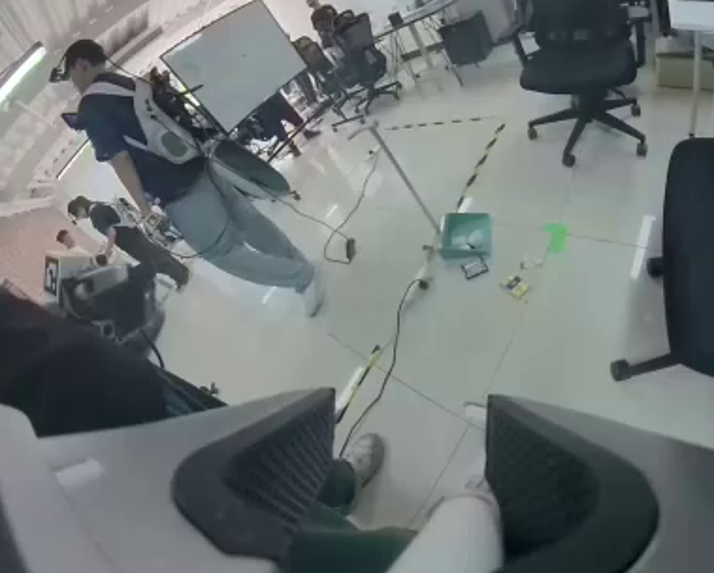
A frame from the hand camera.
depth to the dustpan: 1.23 m.
